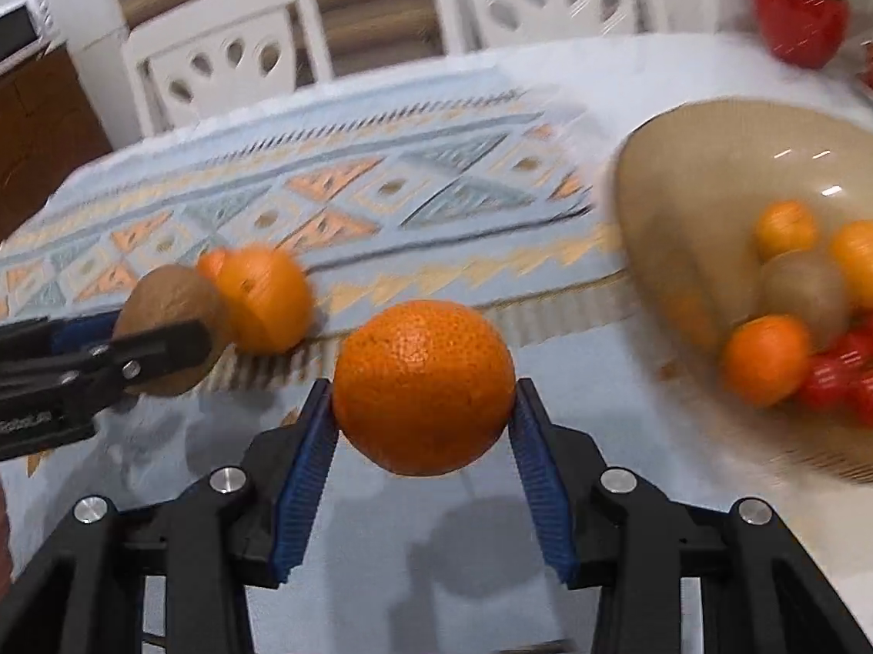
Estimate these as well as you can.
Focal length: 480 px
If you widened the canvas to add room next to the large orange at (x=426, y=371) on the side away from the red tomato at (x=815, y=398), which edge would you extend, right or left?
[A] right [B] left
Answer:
[B] left
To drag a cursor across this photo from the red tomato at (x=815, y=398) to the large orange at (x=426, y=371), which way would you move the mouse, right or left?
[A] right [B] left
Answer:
[B] left
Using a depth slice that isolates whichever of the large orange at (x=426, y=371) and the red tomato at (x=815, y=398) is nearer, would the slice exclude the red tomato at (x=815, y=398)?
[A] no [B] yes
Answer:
[B] yes
